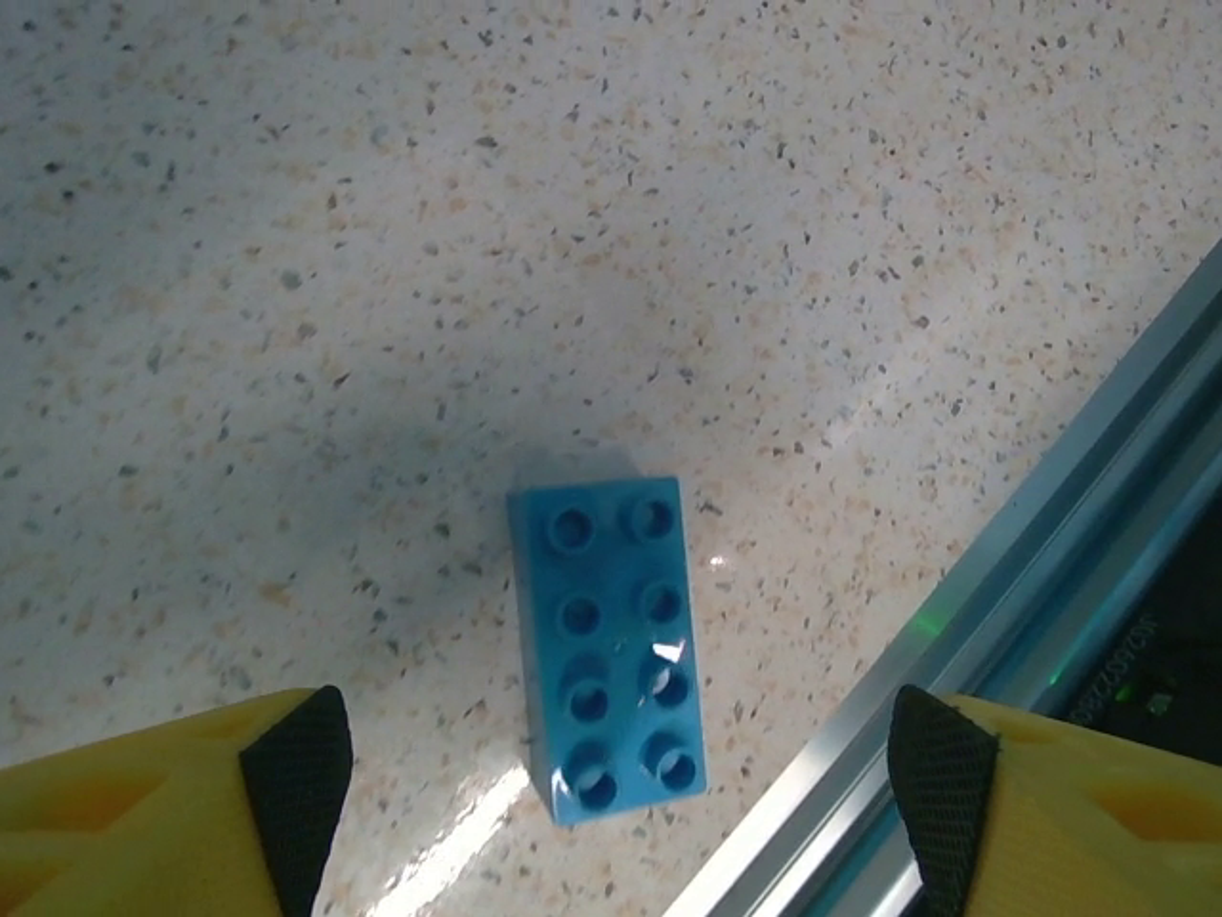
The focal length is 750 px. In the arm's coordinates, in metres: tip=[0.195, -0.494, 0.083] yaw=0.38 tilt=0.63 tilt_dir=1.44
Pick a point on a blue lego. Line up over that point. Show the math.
Blue lego: pixel (608, 650)
Going straight down, the gripper lands at: (537, 659)
Gap right in the image ~ 0.013 m
Gap up in the image ~ 0.001 m
Image right, in the arm's axes = (cos(yaw), sin(yaw)) = (cos(0.38), sin(0.38)) = (0.929, 0.371)
Image up, in the arm's axes = (-sin(yaw), cos(yaw)) = (-0.371, 0.929)
Move = gap right * image right + gap up * image up = 0.013 * (0.929, 0.371) + 0.001 * (-0.371, 0.929) = (0.012, 0.006) m
New position = tip + move = (0.195, -0.494) + (0.012, 0.006) = (0.207, -0.488) m
Distance to move = sqrt(0.012**2 + 0.006**2) = 0.013 m
Lined up before moving (within 0.02 m)? 0.013 < 0.02, so yes
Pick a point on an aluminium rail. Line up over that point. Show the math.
Aluminium rail: pixel (993, 574)
Going straight down, the gripper lands at: (537, 659)
Gap right in the image ~ 0.128 m
Gap up in the image ~ 0.011 m
Image right, in the arm's axes = (cos(yaw), sin(yaw)) = (cos(0.38), sin(0.38)) = (0.929, 0.371)
Image up, in the arm's axes = (-sin(yaw), cos(yaw)) = (-0.371, 0.929)
Move = gap right * image right + gap up * image up = 0.128 * (0.929, 0.371) + 0.011 * (-0.371, 0.929) = (0.115, 0.058) m
New position = tip + move = (0.195, -0.494) + (0.115, 0.058) = (0.310, -0.436) m
Distance to move = sqrt(0.115**2 + 0.058**2) = 0.129 m
Lined up before moving (within 0.02 m)? 0.129 >= 0.02, so no
